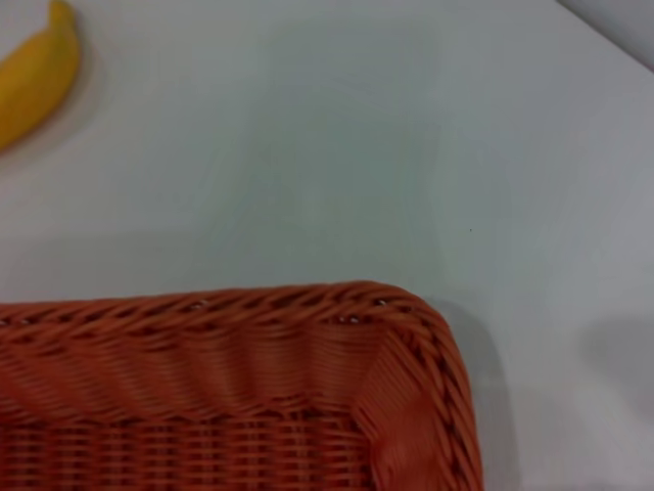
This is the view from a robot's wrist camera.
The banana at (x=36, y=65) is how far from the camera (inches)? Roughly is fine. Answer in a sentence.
From the viewpoint of this photo, the banana at (x=36, y=65) is 14 inches away.
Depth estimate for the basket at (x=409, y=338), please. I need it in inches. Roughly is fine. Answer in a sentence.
In this image, the depth of the basket at (x=409, y=338) is roughly 10 inches.
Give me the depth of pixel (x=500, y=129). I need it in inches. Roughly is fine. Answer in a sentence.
From the viewpoint of this photo, pixel (x=500, y=129) is 14 inches away.
